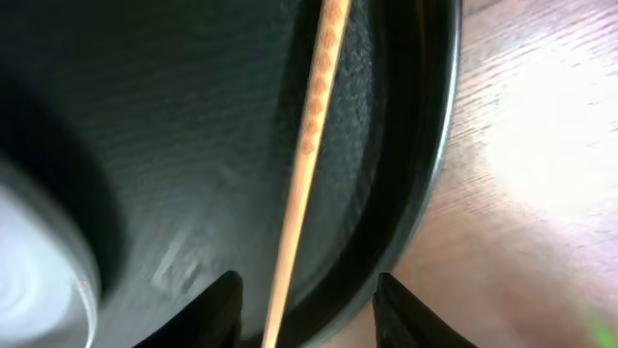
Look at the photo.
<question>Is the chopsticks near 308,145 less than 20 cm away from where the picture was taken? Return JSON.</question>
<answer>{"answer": true}</answer>
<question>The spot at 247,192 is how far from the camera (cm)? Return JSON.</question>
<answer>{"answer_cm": 13.9}</answer>
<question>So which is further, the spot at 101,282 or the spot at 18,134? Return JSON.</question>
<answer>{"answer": "spot at 101,282"}</answer>
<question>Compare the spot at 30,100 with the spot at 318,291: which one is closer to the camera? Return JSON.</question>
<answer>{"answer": "spot at 30,100"}</answer>
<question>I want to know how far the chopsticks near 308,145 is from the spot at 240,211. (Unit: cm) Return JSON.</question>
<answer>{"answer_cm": 4.6}</answer>
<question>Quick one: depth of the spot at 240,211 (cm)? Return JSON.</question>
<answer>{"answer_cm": 14.4}</answer>
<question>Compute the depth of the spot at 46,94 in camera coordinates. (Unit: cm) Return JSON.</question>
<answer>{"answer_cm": 11.5}</answer>
